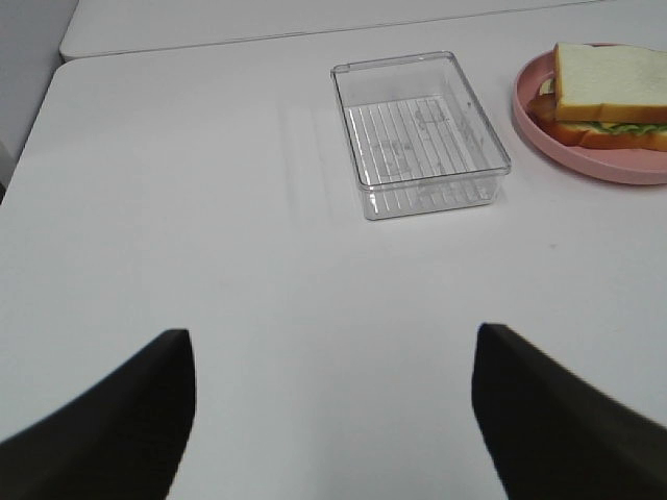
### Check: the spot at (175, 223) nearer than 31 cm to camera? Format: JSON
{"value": false}

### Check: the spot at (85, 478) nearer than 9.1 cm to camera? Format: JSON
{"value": true}

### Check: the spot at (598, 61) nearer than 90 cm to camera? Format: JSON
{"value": true}

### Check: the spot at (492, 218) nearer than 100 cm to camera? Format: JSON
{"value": true}

